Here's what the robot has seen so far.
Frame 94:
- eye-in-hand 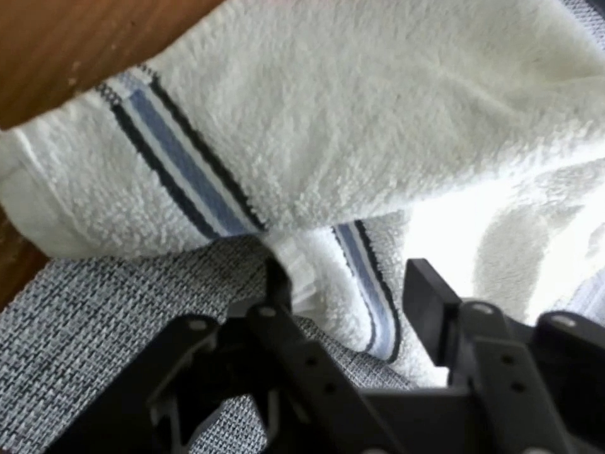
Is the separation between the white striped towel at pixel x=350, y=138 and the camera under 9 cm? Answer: no
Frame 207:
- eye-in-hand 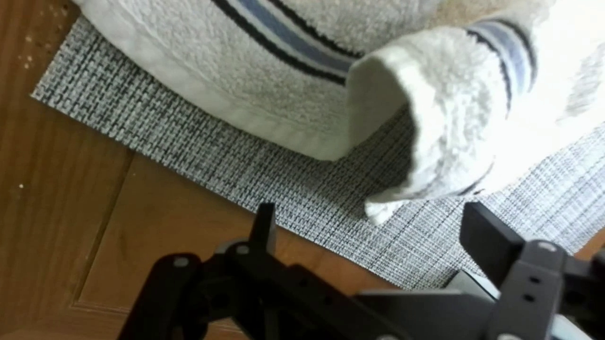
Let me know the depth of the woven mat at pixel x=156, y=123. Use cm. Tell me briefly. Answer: Close to 14.3 cm.
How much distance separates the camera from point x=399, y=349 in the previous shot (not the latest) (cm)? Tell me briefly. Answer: Depth: 19.6 cm.
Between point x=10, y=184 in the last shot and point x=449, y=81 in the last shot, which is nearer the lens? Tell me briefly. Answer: Closer: point x=449, y=81 in the last shot
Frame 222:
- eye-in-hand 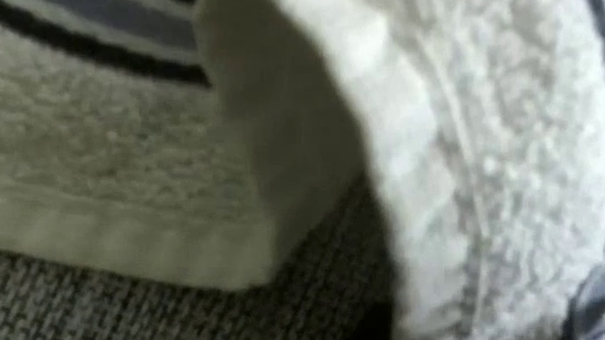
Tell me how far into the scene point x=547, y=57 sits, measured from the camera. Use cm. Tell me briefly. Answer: Maybe 10.8 cm.
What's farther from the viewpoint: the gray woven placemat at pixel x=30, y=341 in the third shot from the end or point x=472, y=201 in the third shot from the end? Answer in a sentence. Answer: The more distant is point x=472, y=201 in the third shot from the end.
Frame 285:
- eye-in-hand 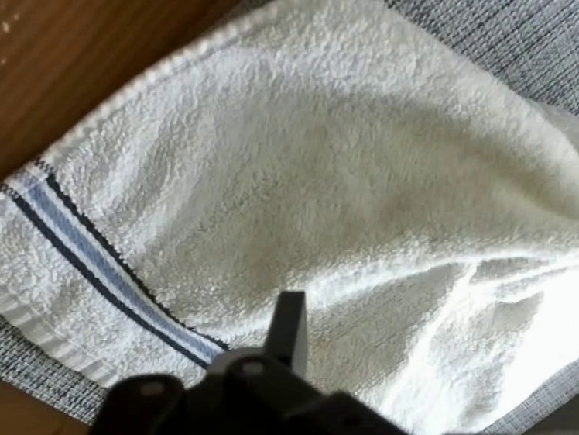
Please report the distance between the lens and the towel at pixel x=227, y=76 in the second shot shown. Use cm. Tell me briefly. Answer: 14.0 cm.
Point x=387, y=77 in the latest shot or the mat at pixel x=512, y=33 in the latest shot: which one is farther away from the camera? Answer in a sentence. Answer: The mat at pixel x=512, y=33 in the latest shot is farther.
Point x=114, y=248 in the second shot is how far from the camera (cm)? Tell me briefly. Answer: Depth: 16.3 cm.
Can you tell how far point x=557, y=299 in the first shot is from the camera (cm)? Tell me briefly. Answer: Close to 30.5 cm.
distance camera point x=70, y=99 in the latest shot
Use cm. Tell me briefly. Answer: Maybe 20.9 cm.
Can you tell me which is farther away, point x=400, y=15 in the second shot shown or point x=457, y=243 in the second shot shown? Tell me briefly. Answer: Point x=457, y=243 in the second shot shown.
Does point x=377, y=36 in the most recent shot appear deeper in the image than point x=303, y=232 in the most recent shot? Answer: no
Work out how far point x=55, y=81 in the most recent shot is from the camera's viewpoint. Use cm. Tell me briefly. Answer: Looks like 20.5 cm.
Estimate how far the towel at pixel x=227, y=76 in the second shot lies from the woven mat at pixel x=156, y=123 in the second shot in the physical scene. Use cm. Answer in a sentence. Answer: It's about 3.5 cm.
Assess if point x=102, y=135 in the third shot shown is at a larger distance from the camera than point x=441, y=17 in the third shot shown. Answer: yes
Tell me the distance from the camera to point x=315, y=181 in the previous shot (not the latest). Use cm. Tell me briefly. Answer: 13.8 cm from the camera.
